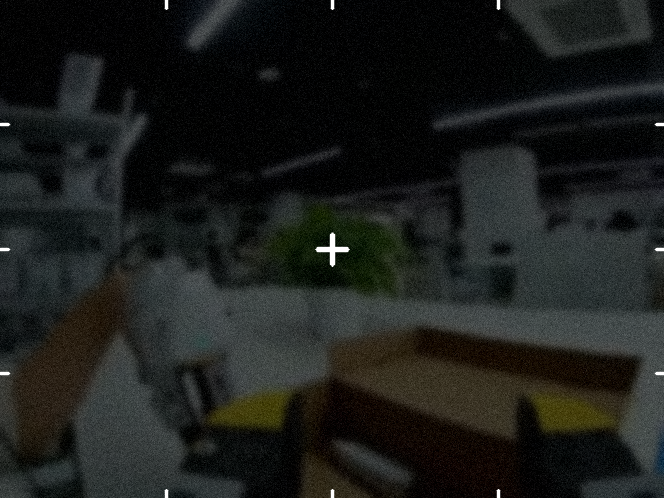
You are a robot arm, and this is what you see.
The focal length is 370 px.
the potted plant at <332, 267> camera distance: 85 cm.
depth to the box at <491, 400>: 30 cm.
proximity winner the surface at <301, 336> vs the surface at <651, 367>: The surface at <651, 367>.
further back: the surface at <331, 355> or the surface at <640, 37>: The surface at <640, 37>.
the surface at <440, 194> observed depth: 526 cm.
